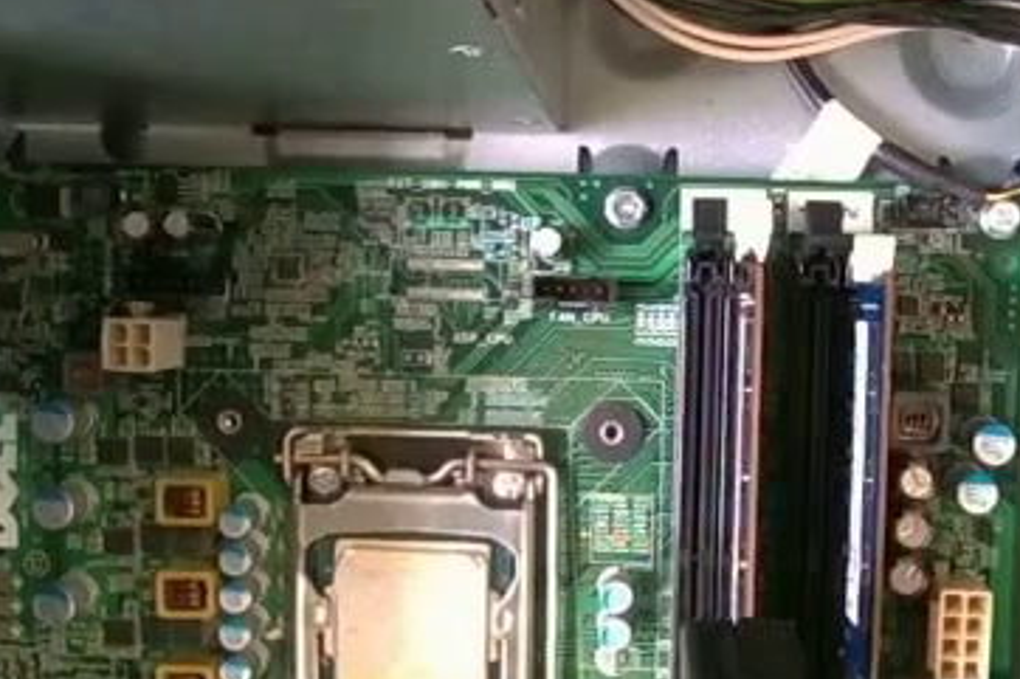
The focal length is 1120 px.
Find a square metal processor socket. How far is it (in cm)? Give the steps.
Position in the image: (409, 635)
Endpoints: (331, 622), (489, 626)
Size in pixels = √((489 - 331)² + (626 - 622)²) = 158 px
True size ≈ 3.1 cm
Distance = focal length × true size / size in pixels = 1120 × 3.1 / 158 = 22.0 cm
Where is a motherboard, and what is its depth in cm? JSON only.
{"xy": [204, 494], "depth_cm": 21.3}
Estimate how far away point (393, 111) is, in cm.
20.0
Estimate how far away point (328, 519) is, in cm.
21.5
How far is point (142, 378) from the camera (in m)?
0.217
